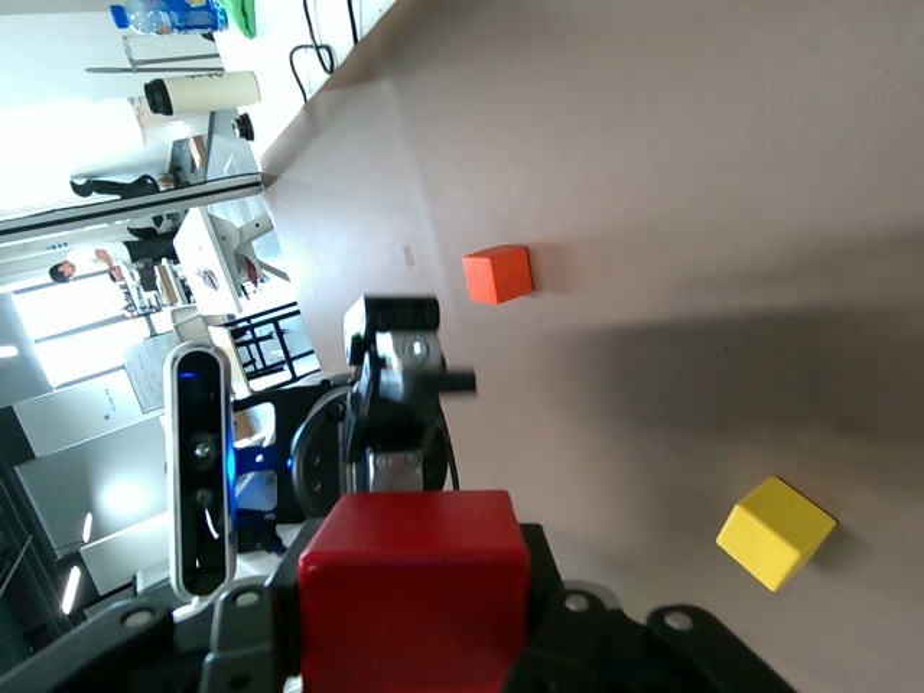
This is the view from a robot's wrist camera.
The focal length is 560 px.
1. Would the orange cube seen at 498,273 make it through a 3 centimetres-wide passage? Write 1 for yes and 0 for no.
0
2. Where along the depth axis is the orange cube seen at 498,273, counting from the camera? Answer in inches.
21.5 inches
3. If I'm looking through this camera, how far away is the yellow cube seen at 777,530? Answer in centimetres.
37.0 centimetres
